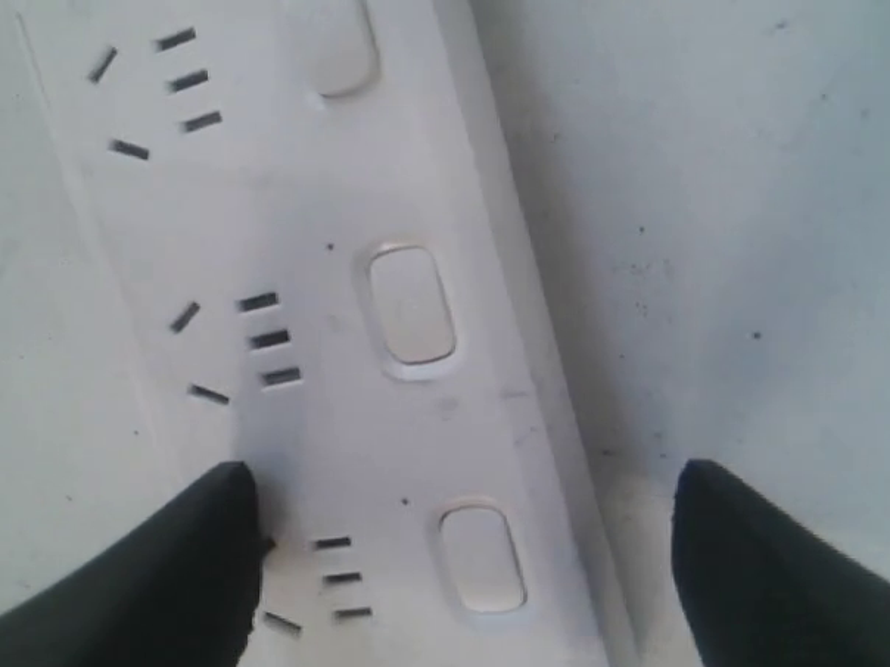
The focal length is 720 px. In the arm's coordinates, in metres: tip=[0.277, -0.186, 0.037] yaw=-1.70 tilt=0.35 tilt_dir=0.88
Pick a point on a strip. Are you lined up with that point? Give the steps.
Strip: pixel (329, 427)
Spot straight below the gripper: (467, 514)
Error right in the picture ≈ -0.021 m
Error up in the picture ≈ 0.014 m
Picture right, in the arm's axes = (cos(yaw), sin(yaw)) = (cos(-1.70), sin(-1.70)) = (-0.129, -0.992)
Picture up, in the arm's axes = (-sin(yaw), cos(yaw)) = (0.992, -0.129)
Move = error right × picture right + error up × picture up = -0.021 × (-0.129, -0.992) + 0.014 × (0.992, -0.129) = (0.017, 0.019) m
Target = tip + move = (0.277, -0.186) + (0.017, 0.019) = (0.294, -0.167) m
Length of the move = √(0.017² + 0.019²) = 0.025 m
Lined up (within 0.02 m)? 0.025 ≥ 0.02, so no
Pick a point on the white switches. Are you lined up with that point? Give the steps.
White switches: pixel (411, 305)
Spot straight below the gripper: (467, 514)
Error right in the picture ≈ -0.008 m
Error up in the picture ≈ 0.035 m
Picture right, in the arm's axes = (cos(yaw), sin(yaw)) = (cos(-1.70), sin(-1.70)) = (-0.129, -0.992)
Picture up, in the arm's axes = (-sin(yaw), cos(yaw)) = (0.992, -0.129)
Move = error right × picture right + error up × picture up = -0.008 × (-0.129, -0.992) + 0.035 × (0.992, -0.129) = (0.036, 0.003) m
Target = tip + move = (0.277, -0.186) + (0.036, 0.003) = (0.313, -0.183) m
Length of the move = √(0.036² + 0.003²) = 0.036 m
Lined up (within 0.02 m)? 0.036 ≥ 0.02, so no
